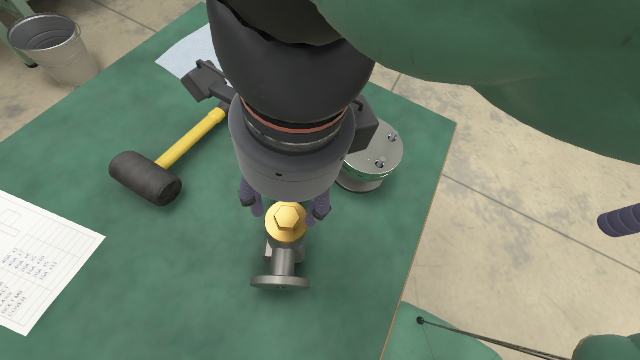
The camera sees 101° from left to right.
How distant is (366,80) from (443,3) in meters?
0.102

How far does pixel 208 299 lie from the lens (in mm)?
409

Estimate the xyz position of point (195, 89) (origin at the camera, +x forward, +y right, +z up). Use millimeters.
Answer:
(209, -98, 71)

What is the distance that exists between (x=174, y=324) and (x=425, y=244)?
1222 millimetres

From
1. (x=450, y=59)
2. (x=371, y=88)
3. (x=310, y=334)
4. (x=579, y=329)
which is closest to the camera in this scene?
(x=450, y=59)

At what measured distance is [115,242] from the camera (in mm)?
426

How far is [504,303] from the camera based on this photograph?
1.271 metres

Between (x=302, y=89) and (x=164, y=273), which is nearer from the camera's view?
(x=302, y=89)

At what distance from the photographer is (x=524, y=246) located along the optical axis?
1.422 m

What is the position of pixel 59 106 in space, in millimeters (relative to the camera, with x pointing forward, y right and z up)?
(521, -509, 143)

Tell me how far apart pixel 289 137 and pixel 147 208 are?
1.402ft

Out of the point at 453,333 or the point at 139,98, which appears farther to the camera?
the point at 453,333

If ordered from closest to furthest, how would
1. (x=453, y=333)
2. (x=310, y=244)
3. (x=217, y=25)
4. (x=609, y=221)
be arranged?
(x=217, y=25) → (x=609, y=221) → (x=310, y=244) → (x=453, y=333)

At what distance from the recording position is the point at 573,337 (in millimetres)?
1245

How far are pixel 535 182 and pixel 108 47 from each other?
2.744 m

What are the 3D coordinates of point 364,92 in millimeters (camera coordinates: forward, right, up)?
(652, 109, 214)

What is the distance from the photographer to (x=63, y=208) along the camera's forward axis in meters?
0.438

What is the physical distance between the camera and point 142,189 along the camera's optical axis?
0.422m

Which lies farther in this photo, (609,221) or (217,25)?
(609,221)

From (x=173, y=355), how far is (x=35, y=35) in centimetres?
189.3

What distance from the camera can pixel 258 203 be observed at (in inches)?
10.39

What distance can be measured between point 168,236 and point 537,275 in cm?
168.5

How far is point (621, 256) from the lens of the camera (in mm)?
1477
